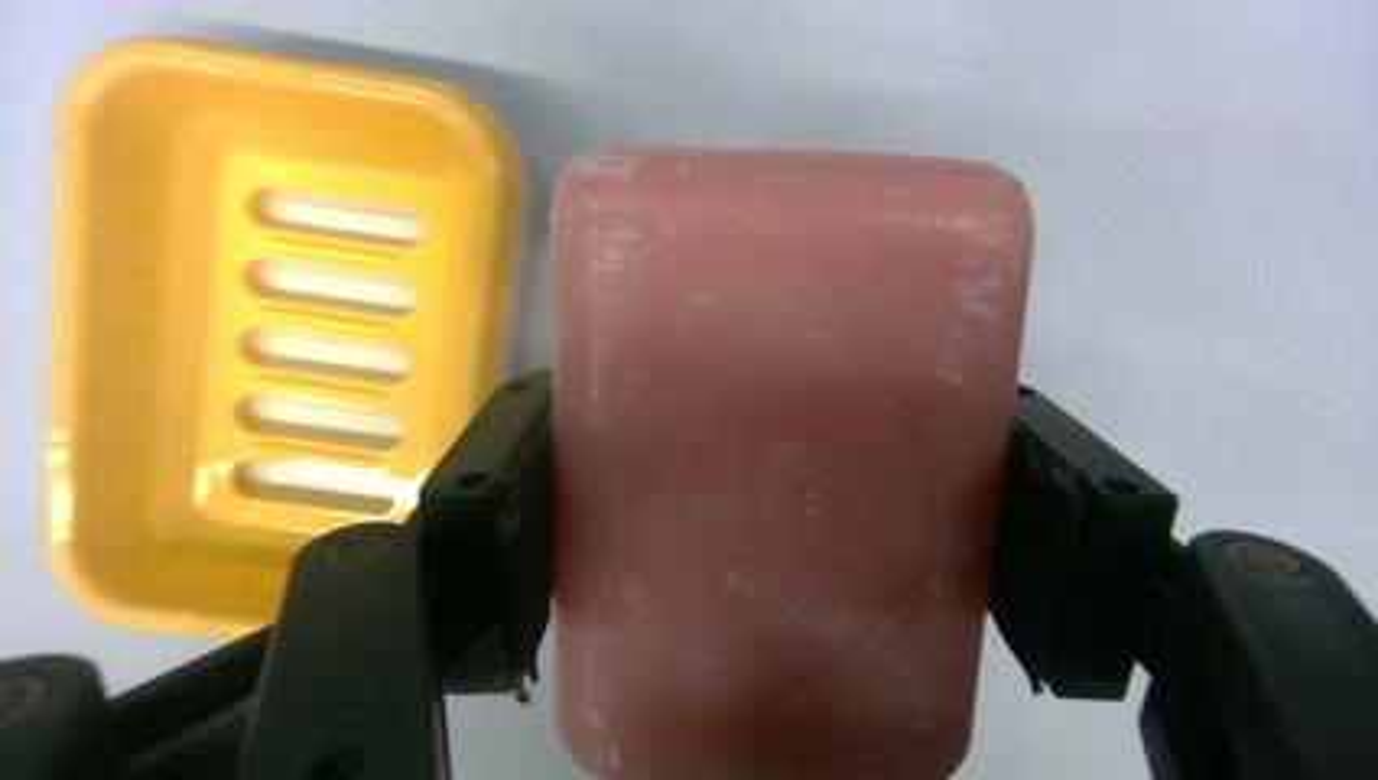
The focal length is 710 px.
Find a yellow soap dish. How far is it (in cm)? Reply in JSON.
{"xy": [268, 326], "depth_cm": 17.5}
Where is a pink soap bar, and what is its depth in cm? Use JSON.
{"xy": [788, 453], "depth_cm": 7.1}
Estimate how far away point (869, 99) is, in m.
0.185
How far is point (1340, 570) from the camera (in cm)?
21.1
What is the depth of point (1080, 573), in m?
0.063
